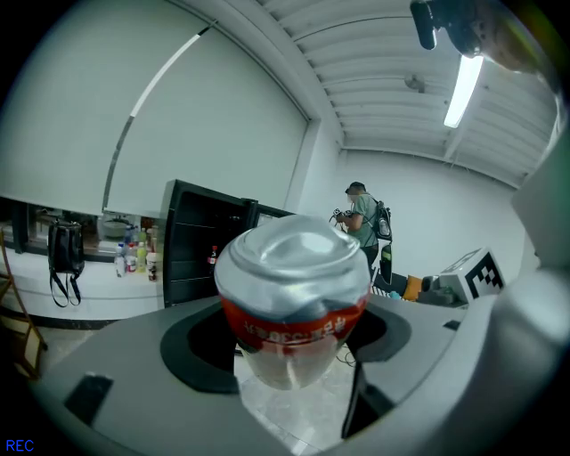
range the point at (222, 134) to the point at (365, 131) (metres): 2.29
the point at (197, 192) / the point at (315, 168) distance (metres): 1.67
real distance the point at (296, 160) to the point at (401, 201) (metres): 1.80
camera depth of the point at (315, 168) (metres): 1.77
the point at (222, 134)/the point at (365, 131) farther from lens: point at (365, 131)
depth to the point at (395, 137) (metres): 1.64
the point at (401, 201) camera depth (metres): 1.78
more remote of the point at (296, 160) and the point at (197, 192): point at (296, 160)
